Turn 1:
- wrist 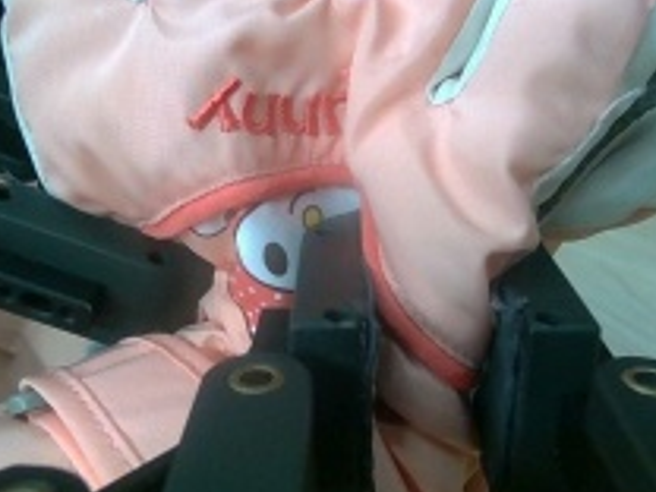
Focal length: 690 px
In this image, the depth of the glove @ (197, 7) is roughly 0.09 meters.
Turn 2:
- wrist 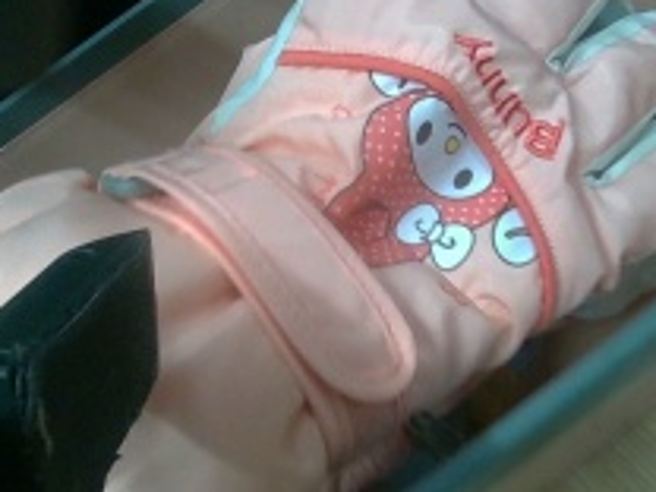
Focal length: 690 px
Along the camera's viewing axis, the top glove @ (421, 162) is 0.14 meters out.
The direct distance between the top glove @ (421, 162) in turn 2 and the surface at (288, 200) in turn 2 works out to 0.03 meters.
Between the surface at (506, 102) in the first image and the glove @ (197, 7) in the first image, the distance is 0.04 meters.
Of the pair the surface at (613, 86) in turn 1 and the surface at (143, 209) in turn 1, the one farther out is the surface at (143, 209) in turn 1.
